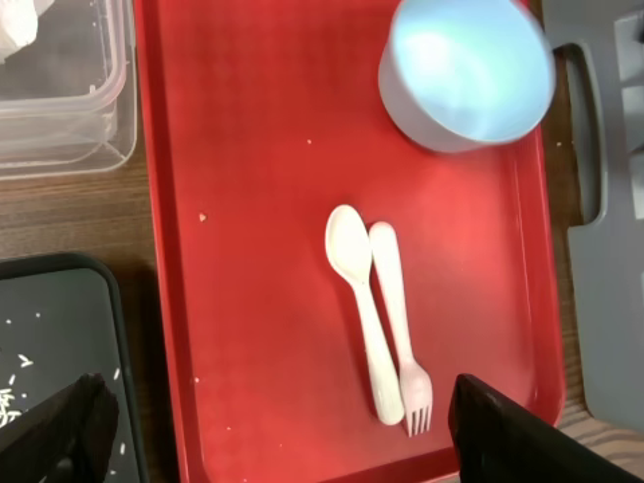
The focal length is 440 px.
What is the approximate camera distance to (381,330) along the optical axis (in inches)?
12.23

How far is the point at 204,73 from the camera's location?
0.911 feet

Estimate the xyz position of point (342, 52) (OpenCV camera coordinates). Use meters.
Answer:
(0.014, -0.135, 0.314)

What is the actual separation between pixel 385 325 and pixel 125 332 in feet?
0.58

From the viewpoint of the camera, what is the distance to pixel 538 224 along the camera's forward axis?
1.185 ft

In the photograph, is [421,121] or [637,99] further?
[637,99]

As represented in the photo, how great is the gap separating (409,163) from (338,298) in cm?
11.5

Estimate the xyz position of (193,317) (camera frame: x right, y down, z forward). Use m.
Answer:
(-0.082, 0.048, 0.271)

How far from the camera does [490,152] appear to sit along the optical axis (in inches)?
14.10

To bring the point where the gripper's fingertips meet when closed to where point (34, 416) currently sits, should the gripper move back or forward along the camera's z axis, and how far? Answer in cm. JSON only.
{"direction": "back", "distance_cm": 2.7}

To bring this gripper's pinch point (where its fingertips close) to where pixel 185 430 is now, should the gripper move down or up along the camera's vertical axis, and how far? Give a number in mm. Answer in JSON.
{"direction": "down", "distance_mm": 82}

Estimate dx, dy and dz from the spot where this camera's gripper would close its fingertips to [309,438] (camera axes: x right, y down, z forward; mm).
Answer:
(0, 101, 202)

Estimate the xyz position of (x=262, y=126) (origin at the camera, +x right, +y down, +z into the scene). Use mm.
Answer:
(-41, -77, 291)

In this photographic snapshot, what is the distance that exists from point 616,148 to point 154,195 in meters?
0.34

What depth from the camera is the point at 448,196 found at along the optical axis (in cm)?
34.3

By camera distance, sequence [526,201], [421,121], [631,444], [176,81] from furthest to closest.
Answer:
[631,444]
[526,201]
[421,121]
[176,81]

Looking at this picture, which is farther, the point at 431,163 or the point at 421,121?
the point at 431,163

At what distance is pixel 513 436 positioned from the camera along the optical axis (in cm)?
7.2

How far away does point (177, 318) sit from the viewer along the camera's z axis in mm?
265

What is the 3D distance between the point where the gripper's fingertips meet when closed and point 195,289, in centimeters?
19.1

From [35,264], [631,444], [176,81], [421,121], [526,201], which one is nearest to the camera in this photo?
[35,264]

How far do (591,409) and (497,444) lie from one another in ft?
1.26

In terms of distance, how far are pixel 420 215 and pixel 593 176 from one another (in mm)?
163

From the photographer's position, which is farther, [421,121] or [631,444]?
[631,444]

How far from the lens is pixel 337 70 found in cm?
31.2

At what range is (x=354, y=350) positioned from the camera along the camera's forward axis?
1.020 ft

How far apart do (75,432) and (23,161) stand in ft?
0.74
